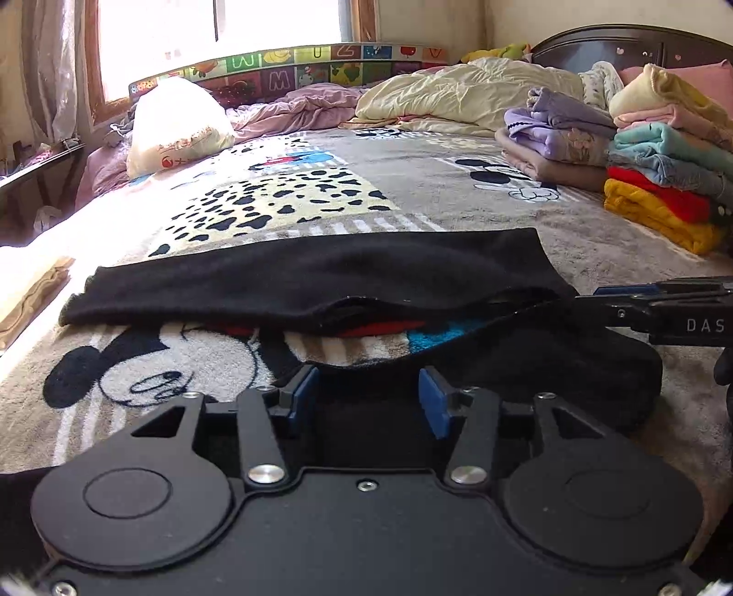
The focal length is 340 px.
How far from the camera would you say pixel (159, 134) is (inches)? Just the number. 33.7
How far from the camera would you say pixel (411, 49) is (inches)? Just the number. 57.3
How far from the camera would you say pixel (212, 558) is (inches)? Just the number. 1.5
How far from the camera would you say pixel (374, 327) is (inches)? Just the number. 8.4
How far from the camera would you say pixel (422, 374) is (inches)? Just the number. 5.0
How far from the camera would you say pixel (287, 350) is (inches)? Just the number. 7.8
